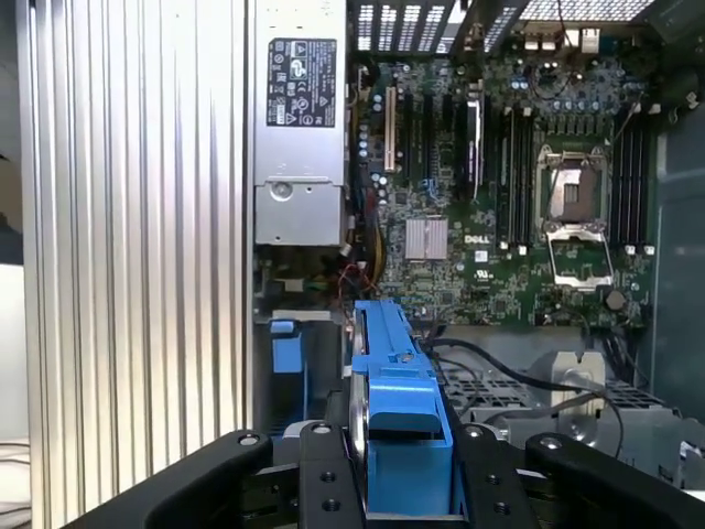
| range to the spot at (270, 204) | 0.327m |
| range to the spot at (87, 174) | 0.504m |
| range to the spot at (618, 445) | 0.391m |
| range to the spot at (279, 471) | 0.097m |
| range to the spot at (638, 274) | 0.476m |
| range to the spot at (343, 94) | 0.324m |
